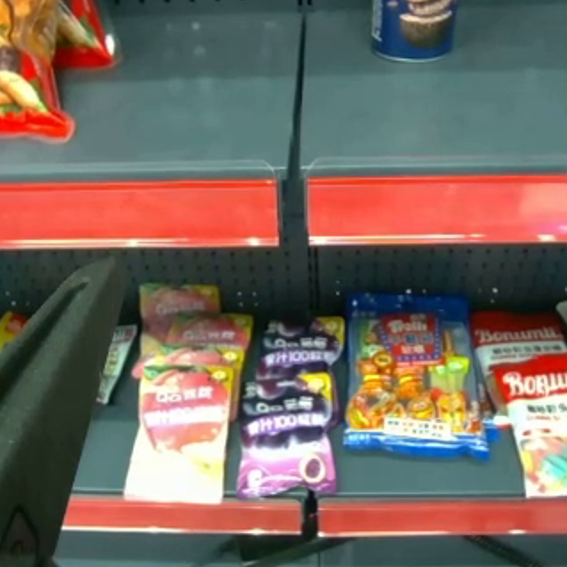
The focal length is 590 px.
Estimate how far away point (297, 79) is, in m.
0.448
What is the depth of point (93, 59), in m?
0.476
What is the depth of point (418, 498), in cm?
62.2
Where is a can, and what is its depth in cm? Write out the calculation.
Location: (416, 23)
Opposite edges: (372, 19), (454, 19)
Apparent size = 454 - 372 = 82 px
Actual size ≈ 6.2 cm
Depth = focal length · actual size / apparent size = 590 · 6.2 / 82 = 44.6 cm
